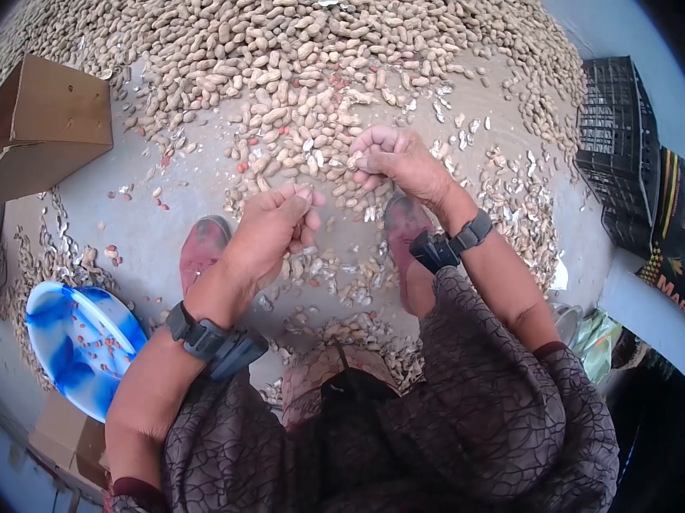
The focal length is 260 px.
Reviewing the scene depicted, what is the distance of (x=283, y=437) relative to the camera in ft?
0.665

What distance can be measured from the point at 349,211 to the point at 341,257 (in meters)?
0.085

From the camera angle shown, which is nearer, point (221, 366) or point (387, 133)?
point (221, 366)

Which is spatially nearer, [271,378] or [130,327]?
[130,327]

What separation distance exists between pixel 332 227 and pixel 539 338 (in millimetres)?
359

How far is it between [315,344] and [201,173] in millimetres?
387

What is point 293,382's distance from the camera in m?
0.465

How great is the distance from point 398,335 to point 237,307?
0.430 m

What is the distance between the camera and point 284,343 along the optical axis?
0.502 m

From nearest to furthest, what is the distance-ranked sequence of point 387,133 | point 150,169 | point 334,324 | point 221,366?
point 221,366, point 387,133, point 150,169, point 334,324

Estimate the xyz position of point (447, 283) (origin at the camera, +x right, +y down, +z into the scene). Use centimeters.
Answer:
(10.7, 2.7, 25.2)

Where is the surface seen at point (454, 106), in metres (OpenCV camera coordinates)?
(0.223, -0.290, 0.419)

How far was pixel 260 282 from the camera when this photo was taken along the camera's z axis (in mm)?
229

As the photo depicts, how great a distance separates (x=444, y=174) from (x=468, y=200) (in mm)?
40

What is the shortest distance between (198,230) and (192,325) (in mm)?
244

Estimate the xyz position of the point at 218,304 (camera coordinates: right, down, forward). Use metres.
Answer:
(-0.099, 0.039, 0.191)

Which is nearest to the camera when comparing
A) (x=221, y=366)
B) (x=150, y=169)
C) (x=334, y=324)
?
(x=221, y=366)

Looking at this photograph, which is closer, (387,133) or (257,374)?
(387,133)

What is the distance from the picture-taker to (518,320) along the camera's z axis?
0.260 metres

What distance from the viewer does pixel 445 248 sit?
0.936 feet

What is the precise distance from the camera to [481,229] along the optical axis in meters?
0.266

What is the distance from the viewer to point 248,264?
20.9cm

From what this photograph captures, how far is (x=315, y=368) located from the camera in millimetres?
460
